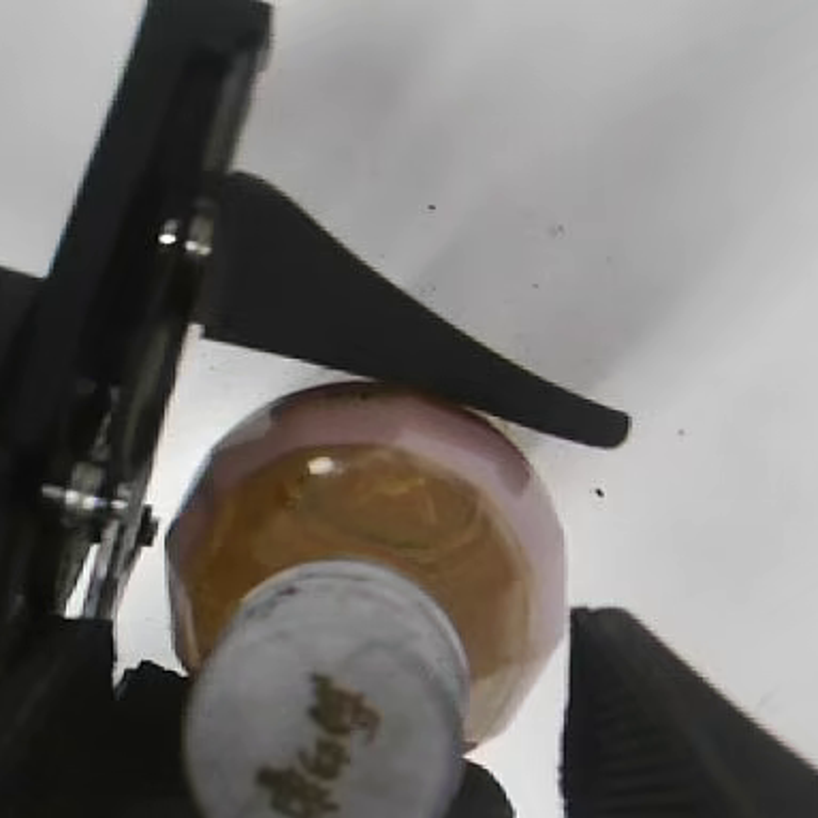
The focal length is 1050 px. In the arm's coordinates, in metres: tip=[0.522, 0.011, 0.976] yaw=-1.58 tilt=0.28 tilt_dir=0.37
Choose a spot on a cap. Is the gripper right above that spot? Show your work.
Cap: at (323, 744)
Spot straight below the gripper: (345, 692)
Error right in the image ≈ -0.001 m
Error up in the image ≈ 0.001 m
Image right, in the arm's axes = (cos(yaw), sin(yaw)) = (cos(-1.58), sin(-1.58)) = (-0.009, -1.000)
Image up, in the arm's axes = (-sin(yaw), cos(yaw)) = (1.000, -0.009)
Move = error right × image right + error up × image up = -0.001 × (-0.009, -1.000) + 0.001 × (1.000, -0.009) = (0.001, 0.001) m
Goal = tip + move = (0.522, 0.011) + (0.001, 0.001) = (0.523, 0.012) m
Length of the move = √(0.001² + 0.001²) = 0.001 m
Lined up (within 0.02 m)? 0.001 < 0.02, so yes
